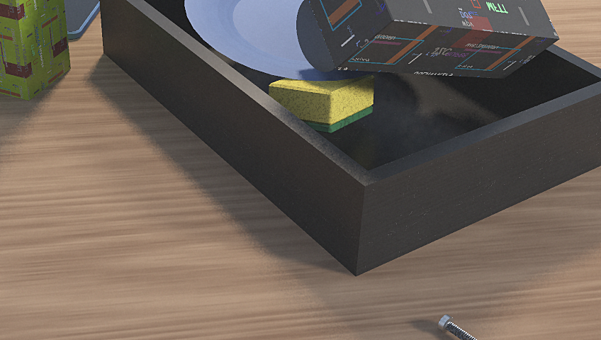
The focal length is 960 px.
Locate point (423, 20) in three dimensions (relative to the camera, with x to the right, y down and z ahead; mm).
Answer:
(82, -100, 646)

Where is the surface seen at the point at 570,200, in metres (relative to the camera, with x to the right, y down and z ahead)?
(0.207, 0.023, 0.738)

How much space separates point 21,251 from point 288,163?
19.3cm

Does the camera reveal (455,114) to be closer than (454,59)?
No

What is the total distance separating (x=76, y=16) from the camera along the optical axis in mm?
943

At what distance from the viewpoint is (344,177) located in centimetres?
62.7

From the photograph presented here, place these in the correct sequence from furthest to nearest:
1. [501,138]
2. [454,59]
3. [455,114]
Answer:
[455,114] > [454,59] > [501,138]

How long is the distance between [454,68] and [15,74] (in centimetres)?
36.5

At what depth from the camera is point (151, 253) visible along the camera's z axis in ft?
2.172

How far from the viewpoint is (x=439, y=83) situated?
87.6cm

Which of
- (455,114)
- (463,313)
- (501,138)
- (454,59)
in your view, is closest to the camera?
(463,313)

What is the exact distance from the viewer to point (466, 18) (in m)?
0.683

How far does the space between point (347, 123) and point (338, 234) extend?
5.45 inches

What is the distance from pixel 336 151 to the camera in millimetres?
641

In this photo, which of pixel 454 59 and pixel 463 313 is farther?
pixel 454 59

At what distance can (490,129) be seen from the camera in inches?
26.52

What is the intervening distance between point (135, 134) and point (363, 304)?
263mm

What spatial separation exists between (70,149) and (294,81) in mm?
186

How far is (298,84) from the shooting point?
2.467 ft

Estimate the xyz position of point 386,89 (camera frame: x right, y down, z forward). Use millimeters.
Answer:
(77, -72, 862)

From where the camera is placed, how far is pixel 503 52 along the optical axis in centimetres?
74.5

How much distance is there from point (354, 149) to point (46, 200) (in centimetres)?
24.4
